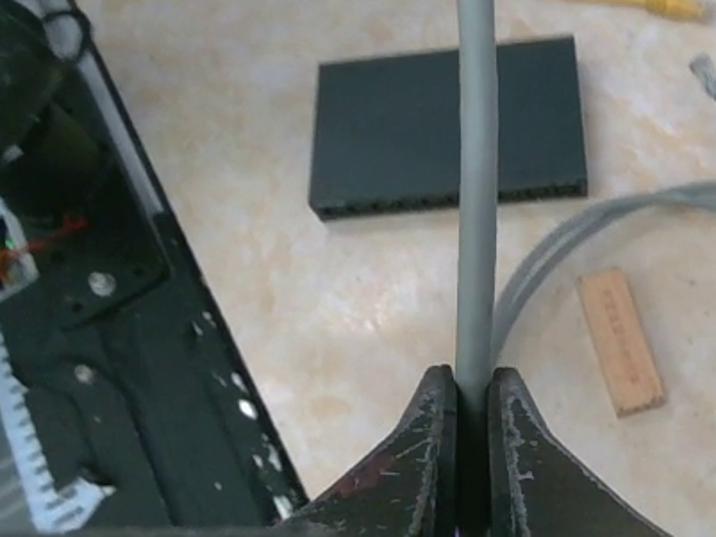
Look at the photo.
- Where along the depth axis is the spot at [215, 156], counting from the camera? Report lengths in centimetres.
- 51.6 centimetres
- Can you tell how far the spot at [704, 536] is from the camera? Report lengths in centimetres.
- 34.2 centimetres
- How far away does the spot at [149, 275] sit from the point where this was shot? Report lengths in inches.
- 18.9 inches
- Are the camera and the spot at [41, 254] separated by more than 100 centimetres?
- no
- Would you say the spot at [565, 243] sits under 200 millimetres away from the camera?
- no
